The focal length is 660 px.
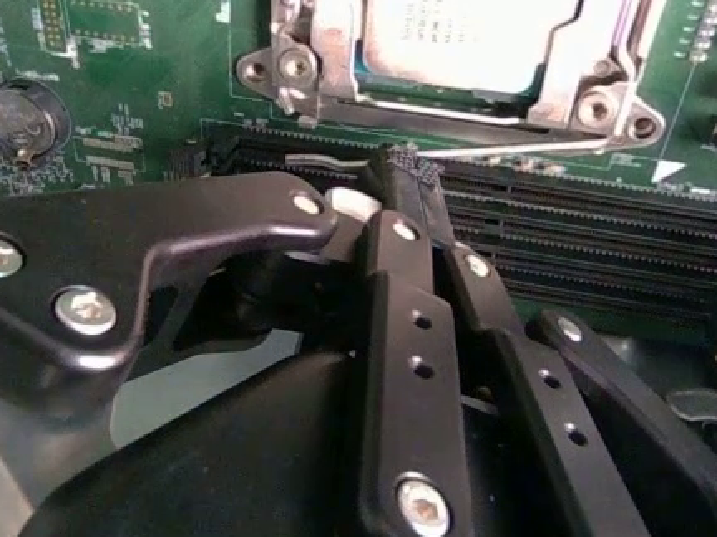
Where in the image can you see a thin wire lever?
[553,146]

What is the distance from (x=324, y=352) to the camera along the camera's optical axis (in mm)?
93

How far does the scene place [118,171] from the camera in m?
0.189

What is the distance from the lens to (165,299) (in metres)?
0.096

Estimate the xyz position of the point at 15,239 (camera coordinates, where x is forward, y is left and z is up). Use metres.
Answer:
(0.076, 0.040, 0.003)

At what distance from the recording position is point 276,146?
170mm

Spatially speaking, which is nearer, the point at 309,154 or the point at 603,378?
the point at 603,378

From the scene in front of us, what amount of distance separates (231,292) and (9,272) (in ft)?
0.142

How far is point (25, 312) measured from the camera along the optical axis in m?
0.068

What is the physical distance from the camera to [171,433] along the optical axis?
2.81 inches

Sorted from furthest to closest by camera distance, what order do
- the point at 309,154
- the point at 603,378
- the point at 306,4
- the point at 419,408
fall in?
1. the point at 309,154
2. the point at 306,4
3. the point at 603,378
4. the point at 419,408

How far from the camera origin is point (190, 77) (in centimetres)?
16.6

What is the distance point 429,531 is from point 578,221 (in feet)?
0.397

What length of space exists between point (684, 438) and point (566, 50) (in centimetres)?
8.1

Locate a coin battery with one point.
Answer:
(25,115)

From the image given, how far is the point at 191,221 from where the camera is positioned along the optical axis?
95mm

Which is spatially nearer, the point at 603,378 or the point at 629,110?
the point at 603,378

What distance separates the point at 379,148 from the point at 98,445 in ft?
0.345

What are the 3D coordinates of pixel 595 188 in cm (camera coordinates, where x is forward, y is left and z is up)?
(16.3, -5.9, 2.0)
